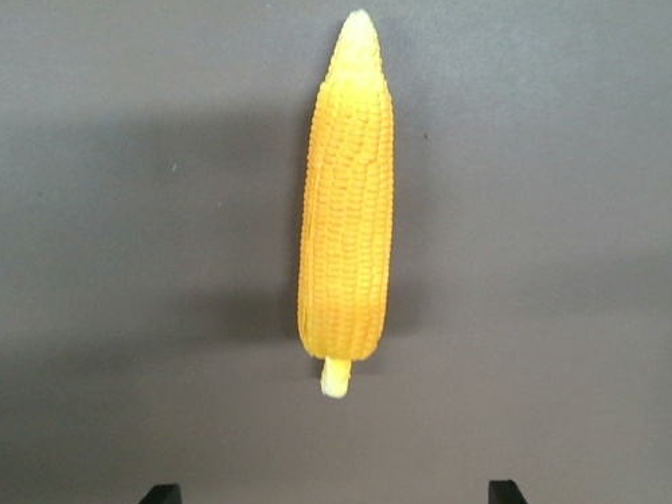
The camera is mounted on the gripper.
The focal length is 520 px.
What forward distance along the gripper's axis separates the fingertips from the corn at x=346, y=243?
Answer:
105 mm
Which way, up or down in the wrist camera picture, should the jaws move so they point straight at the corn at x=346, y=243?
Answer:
Up
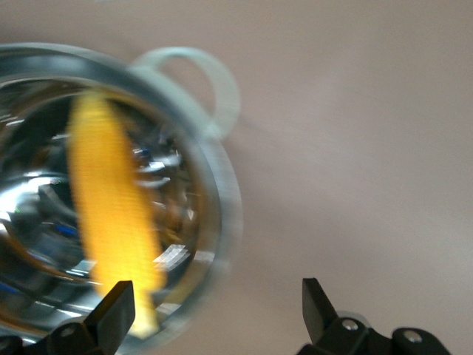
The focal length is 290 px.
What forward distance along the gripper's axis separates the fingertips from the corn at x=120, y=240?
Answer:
102 mm
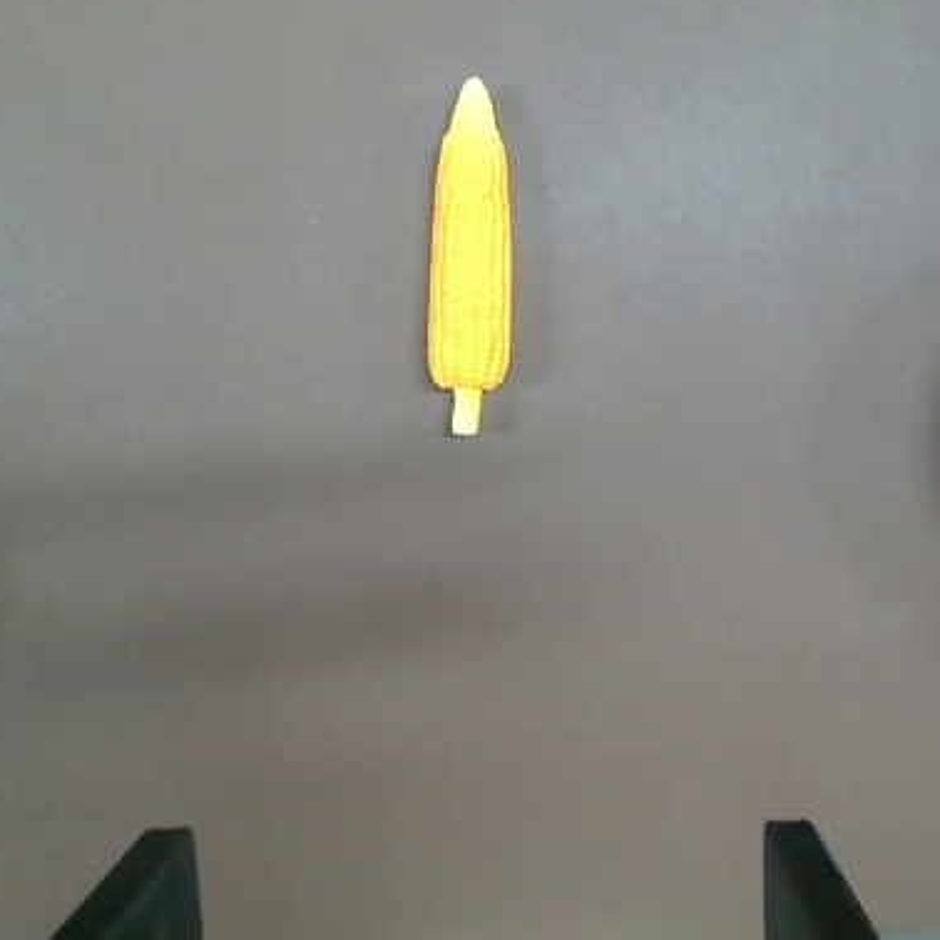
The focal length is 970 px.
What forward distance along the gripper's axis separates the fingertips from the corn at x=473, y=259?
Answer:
414 mm
